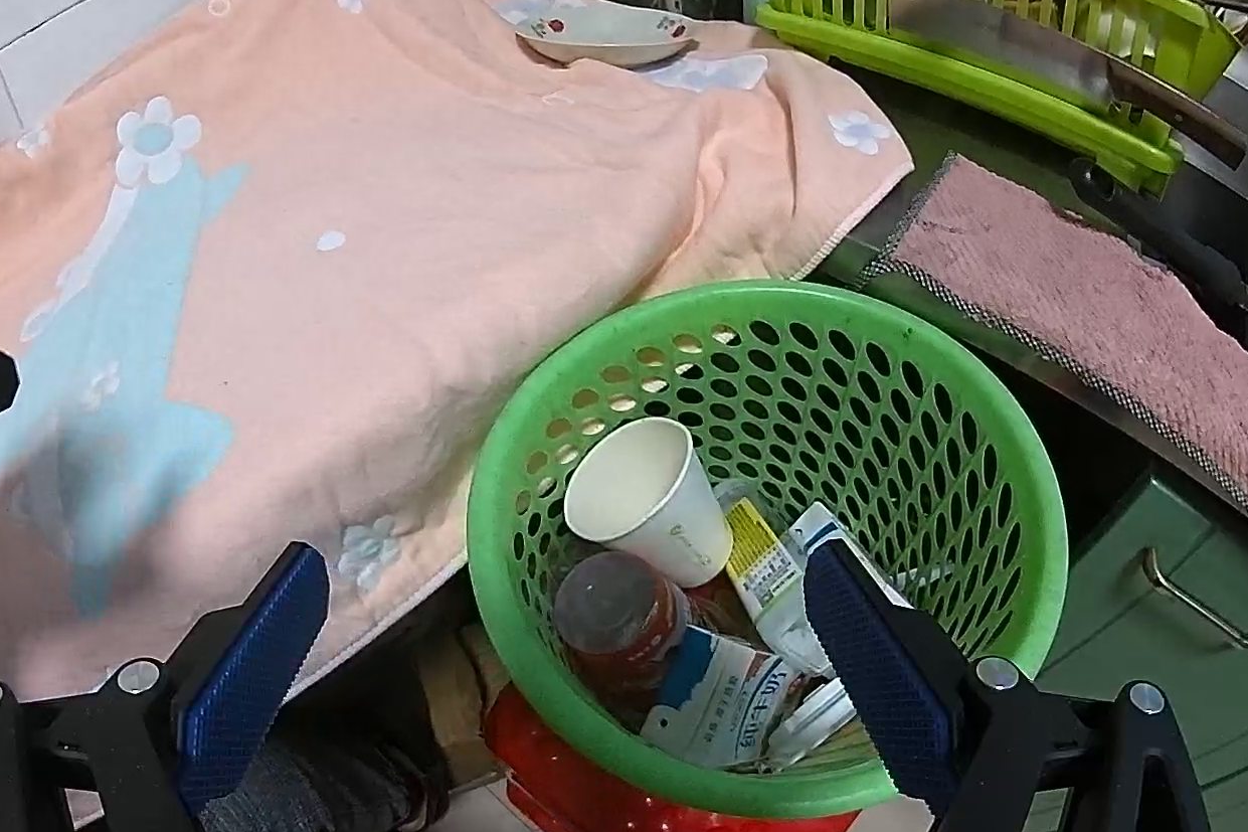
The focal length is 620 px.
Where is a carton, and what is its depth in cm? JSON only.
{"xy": [715, 699], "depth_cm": 25.2}
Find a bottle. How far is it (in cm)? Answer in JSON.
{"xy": [614, 609], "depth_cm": 28.2}
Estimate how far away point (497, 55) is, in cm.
53.3
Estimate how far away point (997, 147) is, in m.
0.37
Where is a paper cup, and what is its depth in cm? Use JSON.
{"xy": [650, 503], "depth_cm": 30.4}
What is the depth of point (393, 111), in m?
0.49
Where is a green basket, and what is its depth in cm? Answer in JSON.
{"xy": [1007, 418], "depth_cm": 24.5}
